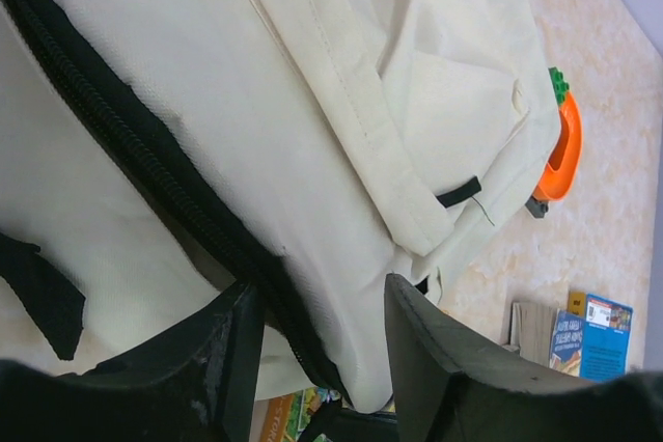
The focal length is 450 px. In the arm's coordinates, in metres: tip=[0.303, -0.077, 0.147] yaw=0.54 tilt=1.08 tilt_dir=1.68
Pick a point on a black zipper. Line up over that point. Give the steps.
Black zipper: at (135, 138)
Spot straight below the gripper: (284, 282)
Offset right in the picture ≈ -0.052 m
Offset up in the picture ≈ 0.047 m
Picture right, in the arm's axes = (cos(yaw), sin(yaw)) = (cos(0.54), sin(0.54)) = (0.858, 0.514)
Picture up, in the arm's axes = (-sin(yaw), cos(yaw)) = (-0.514, 0.858)
Move = offset right * picture right + offset up * picture up = -0.052 * (0.858, 0.514) + 0.047 * (-0.514, 0.858) = (-0.069, 0.014) m
Target = tip + move = (0.303, -0.077) + (-0.069, 0.014) = (0.234, -0.063) m
Distance to move = sqrt((-0.069)^2 + 0.014^2) = 0.070 m
Lined up before the move (within 0.02 m)? 0.070 >= 0.02, so no
